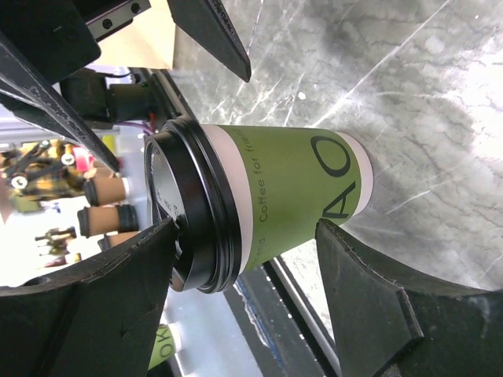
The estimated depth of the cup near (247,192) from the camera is 133 millimetres.
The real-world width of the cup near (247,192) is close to 73 millimetres.
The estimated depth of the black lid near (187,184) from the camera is 126 millimetres.
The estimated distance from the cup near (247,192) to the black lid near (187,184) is 25 millimetres.
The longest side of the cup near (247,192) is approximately 117 millimetres.
